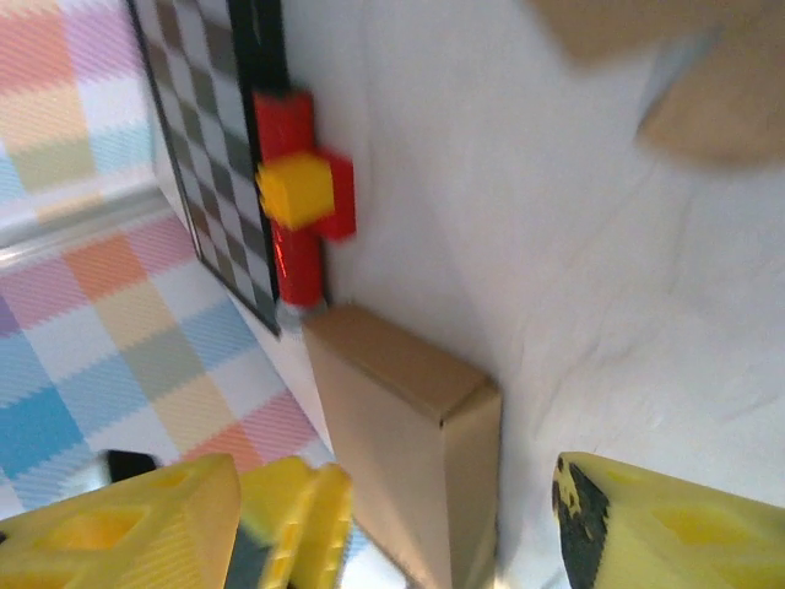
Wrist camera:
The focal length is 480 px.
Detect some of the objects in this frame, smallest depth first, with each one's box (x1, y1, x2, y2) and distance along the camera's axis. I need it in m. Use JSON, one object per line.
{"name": "brown cardboard piece", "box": [639, 4, 785, 166], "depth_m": 0.164}
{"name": "yellow block", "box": [258, 152, 335, 229], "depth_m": 0.324}
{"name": "brown cardboard box", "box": [305, 306, 502, 589], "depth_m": 0.332}
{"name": "red block", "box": [254, 91, 315, 163], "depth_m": 0.332}
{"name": "red block", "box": [313, 150, 356, 241], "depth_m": 0.366}
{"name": "black white checkered board", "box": [136, 0, 277, 326], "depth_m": 0.370}
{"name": "red cylinder", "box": [270, 220, 323, 307], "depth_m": 0.402}
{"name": "colorful plaid cloth", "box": [0, 0, 153, 228], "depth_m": 0.571}
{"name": "colorful plaid cloth", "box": [0, 211, 406, 589], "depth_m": 0.695}

